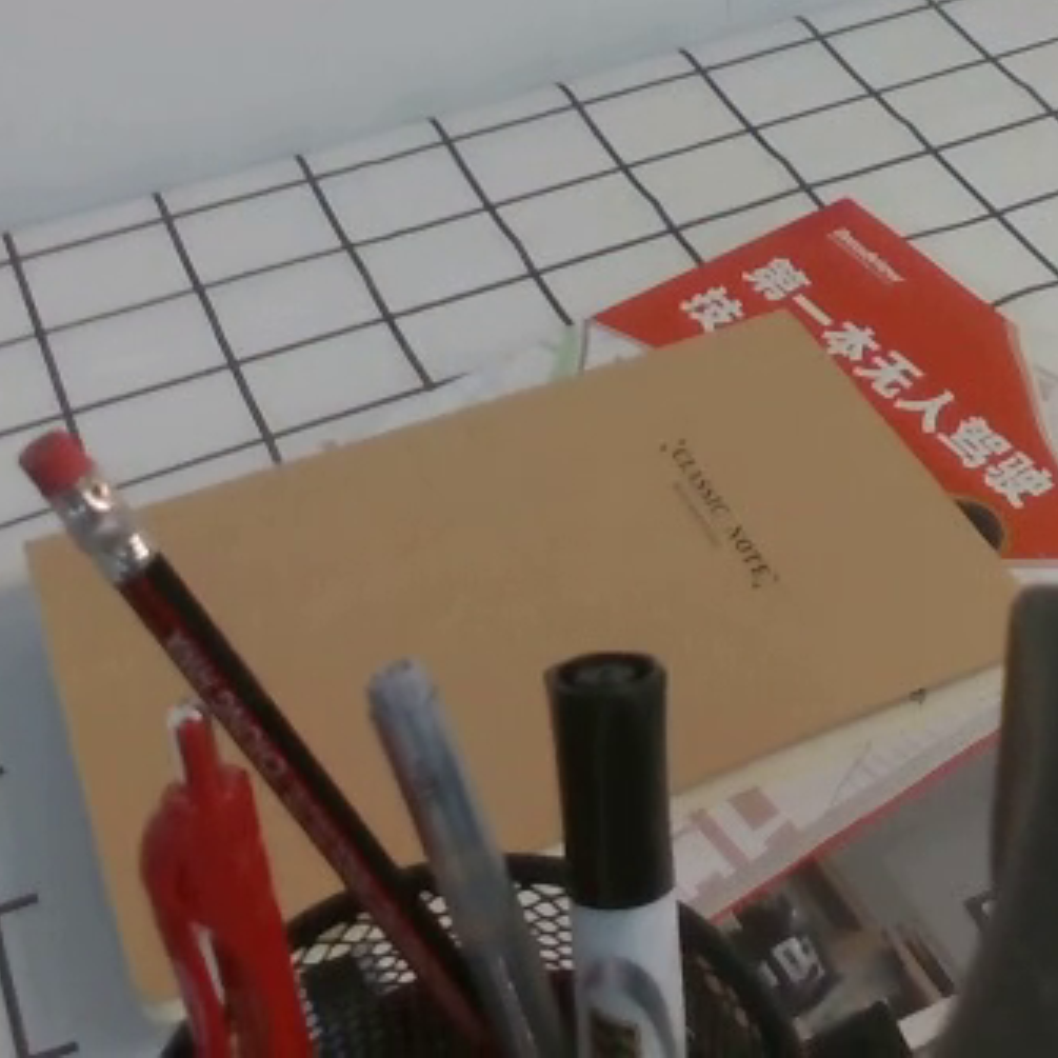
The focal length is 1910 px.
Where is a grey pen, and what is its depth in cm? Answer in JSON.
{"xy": [513, 980], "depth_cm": 25.9}
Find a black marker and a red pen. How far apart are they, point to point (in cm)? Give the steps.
Black marker: at (623, 949), depth ≈ 24.9 cm
Red pen: at (203, 844), depth ≈ 24.0 cm
Gap across the image ≈ 5.4 cm
Depth gap = 24.9 − 24.0 = 0.9 cm
Distance = √(gap across the image² + depth gap²) = √(5.4² + 0.9²) = 5.5 cm
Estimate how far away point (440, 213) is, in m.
0.594
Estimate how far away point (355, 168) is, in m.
0.614
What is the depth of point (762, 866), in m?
0.394
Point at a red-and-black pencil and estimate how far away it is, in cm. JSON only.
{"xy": [55, 459], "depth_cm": 23.1}
